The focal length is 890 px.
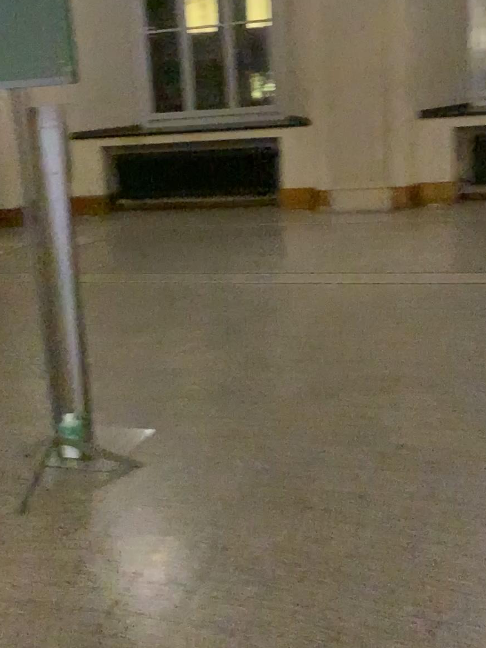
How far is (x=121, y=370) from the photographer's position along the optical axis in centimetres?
443

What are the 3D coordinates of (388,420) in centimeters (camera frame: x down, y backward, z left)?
(39, -361, -58)

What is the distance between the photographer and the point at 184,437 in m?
3.57

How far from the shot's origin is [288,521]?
2.86m

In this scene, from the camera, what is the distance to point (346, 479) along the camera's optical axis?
3.12 metres

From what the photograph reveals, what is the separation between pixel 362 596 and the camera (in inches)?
96.3

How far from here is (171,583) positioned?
2549 mm

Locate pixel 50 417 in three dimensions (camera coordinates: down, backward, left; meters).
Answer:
(0.36, -3.44, 0.75)

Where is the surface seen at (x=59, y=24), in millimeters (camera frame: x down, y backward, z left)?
(-970, -2805, 597)

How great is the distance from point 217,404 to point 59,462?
83 cm

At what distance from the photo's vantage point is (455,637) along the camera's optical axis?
7.41 ft

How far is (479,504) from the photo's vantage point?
9.56ft

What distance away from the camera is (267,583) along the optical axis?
99.5 inches
